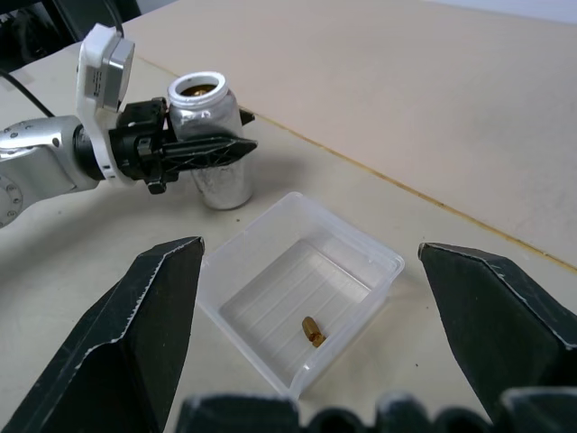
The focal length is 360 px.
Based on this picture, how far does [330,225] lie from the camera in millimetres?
280

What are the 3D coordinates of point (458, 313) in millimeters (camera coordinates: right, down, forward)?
(41, 23, 85)

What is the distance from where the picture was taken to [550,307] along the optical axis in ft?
0.21

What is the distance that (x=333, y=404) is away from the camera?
199 millimetres

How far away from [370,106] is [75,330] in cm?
37.4

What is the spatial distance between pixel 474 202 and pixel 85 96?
11.43 inches

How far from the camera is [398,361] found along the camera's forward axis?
0.21 m

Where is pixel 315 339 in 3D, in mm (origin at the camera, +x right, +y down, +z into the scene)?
(19, 77, 224)

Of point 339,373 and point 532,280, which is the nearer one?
point 532,280

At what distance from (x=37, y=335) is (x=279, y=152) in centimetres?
24.9

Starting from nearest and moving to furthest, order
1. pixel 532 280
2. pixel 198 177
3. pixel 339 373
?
pixel 532 280
pixel 339 373
pixel 198 177

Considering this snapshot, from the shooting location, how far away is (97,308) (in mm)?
64

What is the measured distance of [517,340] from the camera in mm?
66

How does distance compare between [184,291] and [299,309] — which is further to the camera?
[299,309]

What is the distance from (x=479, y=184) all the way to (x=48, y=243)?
1.229 ft

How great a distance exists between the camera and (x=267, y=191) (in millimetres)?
321

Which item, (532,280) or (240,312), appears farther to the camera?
(240,312)

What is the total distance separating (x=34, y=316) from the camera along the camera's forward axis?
0.27 meters

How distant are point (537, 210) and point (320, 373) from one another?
0.20 metres

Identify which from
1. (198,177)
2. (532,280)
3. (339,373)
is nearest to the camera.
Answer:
(532,280)

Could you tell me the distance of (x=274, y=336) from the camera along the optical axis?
0.23m

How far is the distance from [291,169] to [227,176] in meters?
0.07

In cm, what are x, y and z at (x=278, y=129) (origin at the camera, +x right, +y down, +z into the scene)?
(-0.7, -9.3, 38.1)
